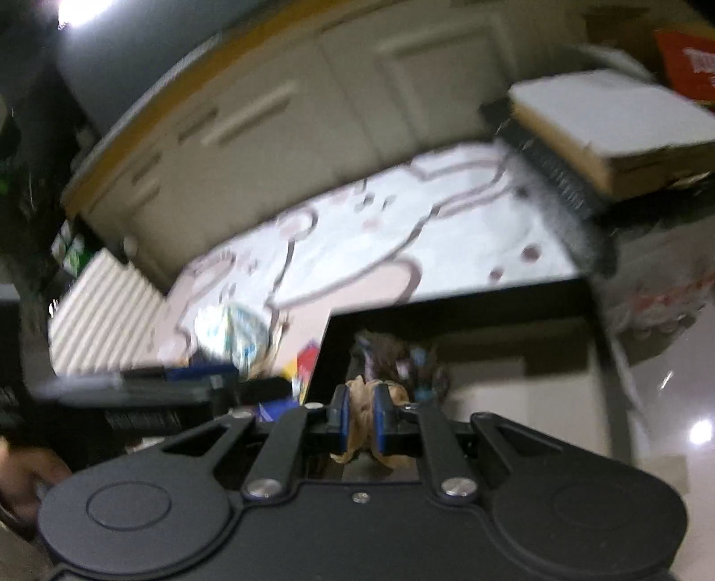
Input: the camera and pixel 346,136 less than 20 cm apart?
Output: no
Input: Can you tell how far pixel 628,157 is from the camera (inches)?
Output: around 6.5 in
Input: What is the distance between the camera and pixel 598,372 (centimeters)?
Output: around 18.2 cm
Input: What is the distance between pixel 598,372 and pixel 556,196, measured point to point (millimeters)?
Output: around 169 mm
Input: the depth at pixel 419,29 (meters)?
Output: around 0.372 m
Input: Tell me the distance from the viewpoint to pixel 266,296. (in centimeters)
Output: around 45.4 cm
